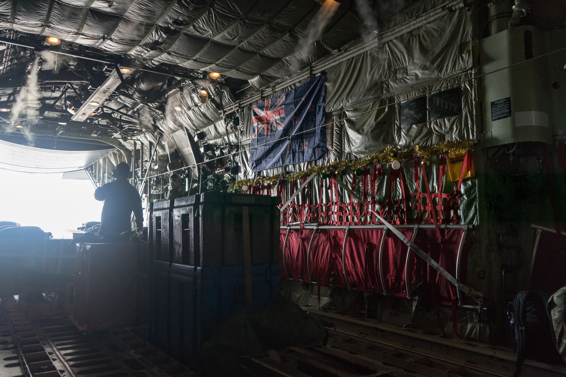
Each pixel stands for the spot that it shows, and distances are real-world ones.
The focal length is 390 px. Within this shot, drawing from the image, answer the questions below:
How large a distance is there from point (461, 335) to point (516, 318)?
1144mm

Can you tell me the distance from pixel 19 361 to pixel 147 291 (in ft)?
5.41

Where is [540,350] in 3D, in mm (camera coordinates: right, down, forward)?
(2716, 1711, 4113)

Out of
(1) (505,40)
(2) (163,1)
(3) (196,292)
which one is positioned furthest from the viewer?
(2) (163,1)

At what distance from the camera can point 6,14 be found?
617 centimetres

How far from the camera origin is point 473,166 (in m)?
5.38

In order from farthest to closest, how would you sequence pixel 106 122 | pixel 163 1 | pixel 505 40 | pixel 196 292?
pixel 106 122
pixel 163 1
pixel 505 40
pixel 196 292

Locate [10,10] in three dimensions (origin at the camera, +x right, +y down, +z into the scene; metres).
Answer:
(-4.22, -2.76, 6.04)

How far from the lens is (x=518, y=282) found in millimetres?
5230

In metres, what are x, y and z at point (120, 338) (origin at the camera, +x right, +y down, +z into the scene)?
(-2.20, 2.02, 5.26)

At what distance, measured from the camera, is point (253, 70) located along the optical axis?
29.1ft

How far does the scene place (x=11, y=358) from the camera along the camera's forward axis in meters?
4.48

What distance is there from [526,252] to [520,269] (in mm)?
242

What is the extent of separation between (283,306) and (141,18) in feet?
17.7

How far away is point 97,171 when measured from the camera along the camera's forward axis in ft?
68.2

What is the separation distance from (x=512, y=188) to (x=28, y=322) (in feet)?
24.7

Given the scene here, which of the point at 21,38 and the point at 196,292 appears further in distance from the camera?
the point at 21,38

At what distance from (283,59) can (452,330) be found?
603 centimetres

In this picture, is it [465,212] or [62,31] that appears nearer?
[465,212]

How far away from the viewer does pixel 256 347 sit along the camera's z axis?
12.2 feet

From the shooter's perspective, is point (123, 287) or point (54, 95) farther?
point (54, 95)

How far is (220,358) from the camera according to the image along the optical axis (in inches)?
143

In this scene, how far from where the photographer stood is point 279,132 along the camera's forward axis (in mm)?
8992
